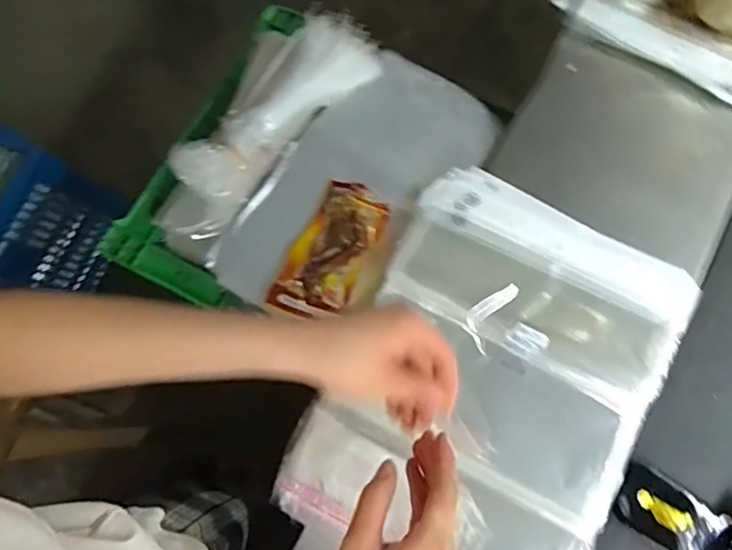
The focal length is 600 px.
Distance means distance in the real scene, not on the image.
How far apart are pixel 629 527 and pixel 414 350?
12.10 inches

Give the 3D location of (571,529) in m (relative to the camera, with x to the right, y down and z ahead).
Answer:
(0.182, 0.222, 0.511)

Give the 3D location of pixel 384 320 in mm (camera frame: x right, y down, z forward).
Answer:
(15, 30, 402)

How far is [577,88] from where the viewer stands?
605 millimetres

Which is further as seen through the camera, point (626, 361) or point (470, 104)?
point (470, 104)

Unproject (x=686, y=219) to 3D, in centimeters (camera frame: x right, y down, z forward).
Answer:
(32.6, -5.6, 56.0)

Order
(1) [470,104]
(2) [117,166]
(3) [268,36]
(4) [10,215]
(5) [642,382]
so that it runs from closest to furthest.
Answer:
(5) [642,382] → (1) [470,104] → (3) [268,36] → (4) [10,215] → (2) [117,166]

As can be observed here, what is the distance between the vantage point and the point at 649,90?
1.927 ft

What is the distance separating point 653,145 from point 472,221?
0.209m

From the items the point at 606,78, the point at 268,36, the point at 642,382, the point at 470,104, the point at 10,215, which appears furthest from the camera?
the point at 10,215

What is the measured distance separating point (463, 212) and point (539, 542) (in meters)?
0.311

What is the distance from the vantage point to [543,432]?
0.546 meters

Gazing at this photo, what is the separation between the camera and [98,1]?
1.629m

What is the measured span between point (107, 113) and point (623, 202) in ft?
4.912

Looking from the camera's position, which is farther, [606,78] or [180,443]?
[180,443]

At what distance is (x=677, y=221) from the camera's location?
0.564 metres

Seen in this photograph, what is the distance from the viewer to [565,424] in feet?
1.772

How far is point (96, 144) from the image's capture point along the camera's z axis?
5.585 feet

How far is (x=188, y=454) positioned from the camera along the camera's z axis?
3.857 ft

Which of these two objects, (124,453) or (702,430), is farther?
(124,453)

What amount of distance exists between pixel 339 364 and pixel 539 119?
0.367m

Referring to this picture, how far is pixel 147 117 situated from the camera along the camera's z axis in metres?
1.699
